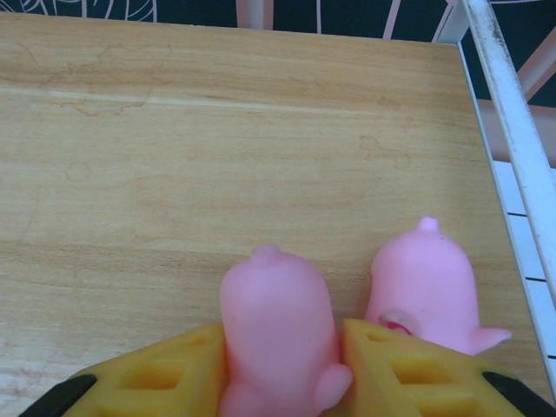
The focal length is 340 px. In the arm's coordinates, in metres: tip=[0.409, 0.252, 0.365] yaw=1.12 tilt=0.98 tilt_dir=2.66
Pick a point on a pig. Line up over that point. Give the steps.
Pig: pixel (276, 334)
Where the gripper would land: (285, 338)
Gap right in the picture ~ -0.004 m
Gap up in the picture ~ -0.002 m
Picture right, in the arm's axes = (cos(yaw), sin(yaw)) = (cos(1.12), sin(1.12)) = (0.436, 0.900)
Picture up, in the arm's axes = (-sin(yaw), cos(yaw)) = (-0.900, 0.436)
Move = gap right * picture right + gap up * picture up = -0.004 * (0.436, 0.900) + (-0.002) * (-0.900, 0.436) = (0.000, -0.004) m
Target = tip + move = (0.409, 0.252) + (0.000, -0.004) = (0.409, 0.248) m
Length of the move = sqrt(0.000**2 + (-0.004)**2) = 0.004 m
Already lined up (within 0.02 m)? 0.004 < 0.02, so yes
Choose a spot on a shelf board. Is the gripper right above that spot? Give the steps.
Shelf board: pixel (217, 156)
Where the gripper would land: (285, 338)
Gap right in the picture ~ -0.026 m
Gap up in the picture ~ 0.073 m
Picture right, in the arm's axes = (cos(yaw), sin(yaw)) = (cos(1.12), sin(1.12)) = (0.436, 0.900)
Picture up, in the arm's axes = (-sin(yaw), cos(yaw)) = (-0.900, 0.436)
Move = gap right * picture right + gap up * picture up = -0.026 * (0.436, 0.900) + 0.073 * (-0.900, 0.436) = (-0.077, 0.008) m
Target = tip + move = (0.409, 0.252) + (-0.077, 0.008) = (0.332, 0.260) m
Length of the move = sqrt((-0.077)**2 + 0.008**2) = 0.077 m
Lined up (within 0.02 m)? 0.077 >= 0.02, so no
